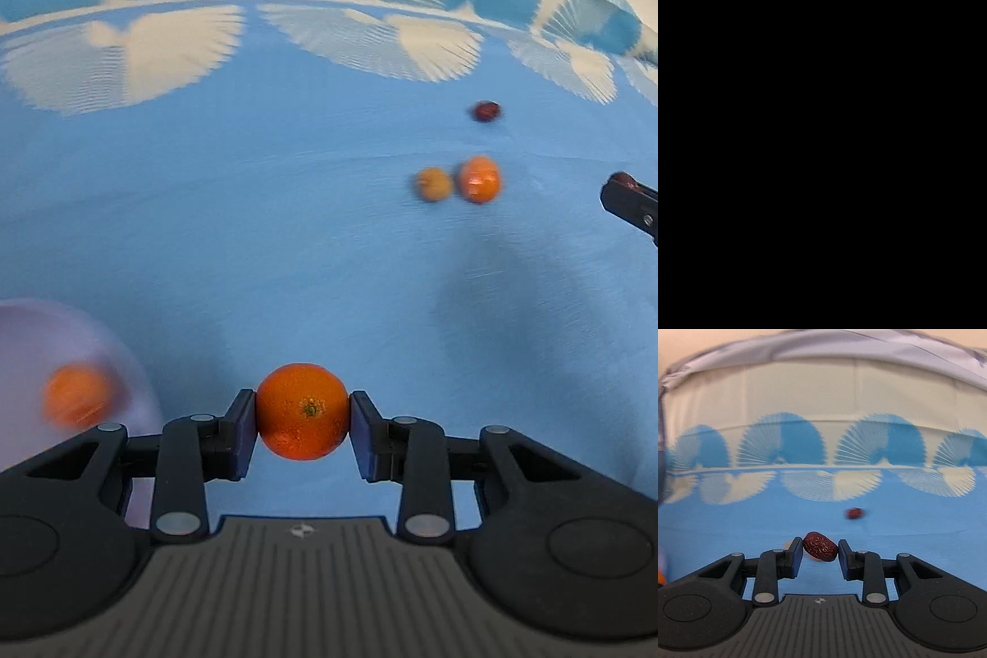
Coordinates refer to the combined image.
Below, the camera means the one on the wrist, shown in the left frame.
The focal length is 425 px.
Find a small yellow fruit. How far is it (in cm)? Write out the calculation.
Position in the image: (433, 182)
Opposite edges: (424, 168), (442, 200)
Span in the image = √((442 − 424)² + (200 − 168)²) = 37 px
True span ≈ 2.8 cm
Depth = focal length × true span / span in the image = 425 × 2.8 / 37 = 32.2 cm
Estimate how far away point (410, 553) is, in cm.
5.3
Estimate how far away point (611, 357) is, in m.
0.280
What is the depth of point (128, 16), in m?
0.362
